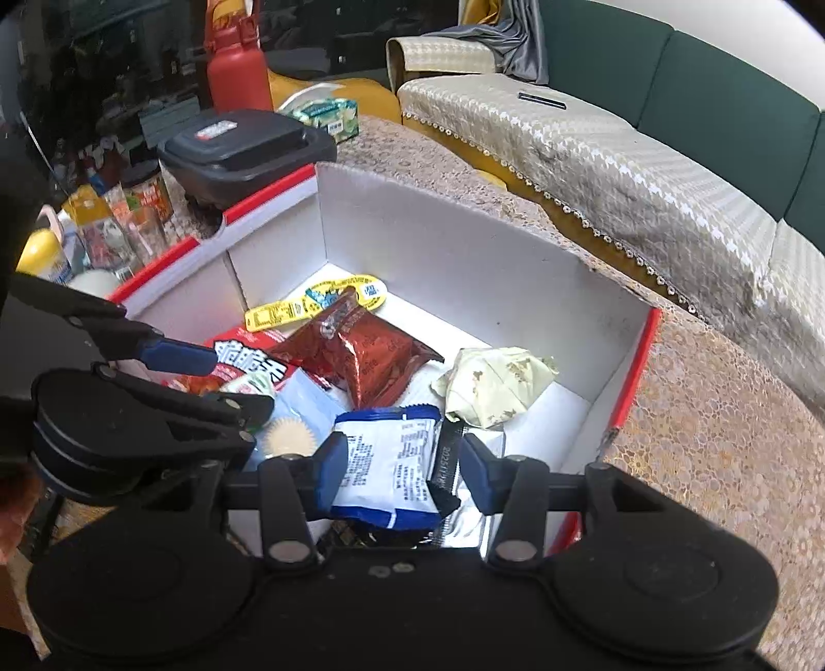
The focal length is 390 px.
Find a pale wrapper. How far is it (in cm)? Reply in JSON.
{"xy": [491, 385], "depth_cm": 23.1}
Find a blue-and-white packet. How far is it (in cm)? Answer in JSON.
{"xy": [391, 443], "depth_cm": 20.1}
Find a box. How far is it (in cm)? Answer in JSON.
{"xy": [468, 278], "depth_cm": 27.0}
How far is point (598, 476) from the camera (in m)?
0.082
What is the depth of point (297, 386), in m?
0.243
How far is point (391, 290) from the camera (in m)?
0.333
